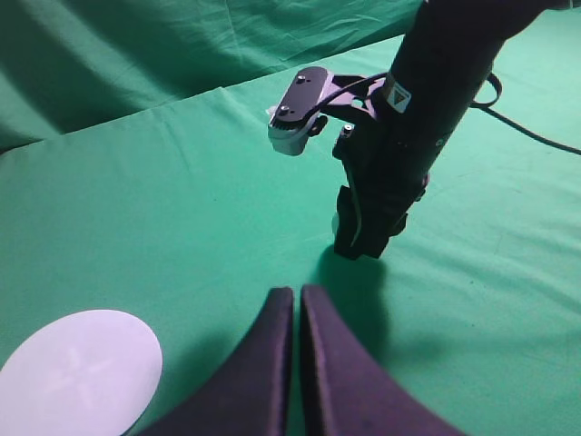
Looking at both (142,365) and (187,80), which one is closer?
(142,365)

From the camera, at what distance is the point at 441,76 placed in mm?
238

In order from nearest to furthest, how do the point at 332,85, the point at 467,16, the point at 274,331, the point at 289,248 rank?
the point at 274,331 < the point at 467,16 < the point at 332,85 < the point at 289,248

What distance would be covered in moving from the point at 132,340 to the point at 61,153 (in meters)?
0.351

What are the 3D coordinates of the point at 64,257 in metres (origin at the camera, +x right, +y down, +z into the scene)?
(-0.227, 0.055, 0.450)

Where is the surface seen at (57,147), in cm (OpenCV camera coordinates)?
(-31.9, -7.5, 61.6)

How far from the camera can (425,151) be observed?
279 millimetres

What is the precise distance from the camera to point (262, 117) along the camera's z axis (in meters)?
0.619

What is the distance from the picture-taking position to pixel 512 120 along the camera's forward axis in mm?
547

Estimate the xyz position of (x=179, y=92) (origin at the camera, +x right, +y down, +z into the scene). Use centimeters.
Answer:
(-17.8, -17.6, 71.5)

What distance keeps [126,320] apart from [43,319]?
3.20 inches

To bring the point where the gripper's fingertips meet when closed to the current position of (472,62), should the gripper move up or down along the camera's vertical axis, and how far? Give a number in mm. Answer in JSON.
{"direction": "up", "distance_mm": 103}

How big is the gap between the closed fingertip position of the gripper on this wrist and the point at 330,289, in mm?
268

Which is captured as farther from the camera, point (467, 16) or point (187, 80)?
point (187, 80)

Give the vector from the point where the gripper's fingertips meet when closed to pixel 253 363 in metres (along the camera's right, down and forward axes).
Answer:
(-0.009, -0.003, -0.041)

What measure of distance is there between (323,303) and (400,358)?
253mm

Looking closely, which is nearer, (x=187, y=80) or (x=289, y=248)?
(x=289, y=248)

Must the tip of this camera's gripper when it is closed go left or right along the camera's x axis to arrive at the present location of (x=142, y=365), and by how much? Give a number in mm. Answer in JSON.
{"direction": "left", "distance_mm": 116}

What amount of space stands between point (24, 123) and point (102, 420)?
0.470 m

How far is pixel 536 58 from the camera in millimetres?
663

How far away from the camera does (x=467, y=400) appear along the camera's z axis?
0.303 m

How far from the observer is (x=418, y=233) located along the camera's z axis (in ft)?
1.380

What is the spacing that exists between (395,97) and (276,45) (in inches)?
20.69

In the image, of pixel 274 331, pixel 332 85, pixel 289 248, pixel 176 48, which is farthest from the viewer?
pixel 176 48

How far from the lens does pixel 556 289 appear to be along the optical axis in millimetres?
360

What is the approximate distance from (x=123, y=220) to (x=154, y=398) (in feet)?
0.708

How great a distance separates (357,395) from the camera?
7.0cm
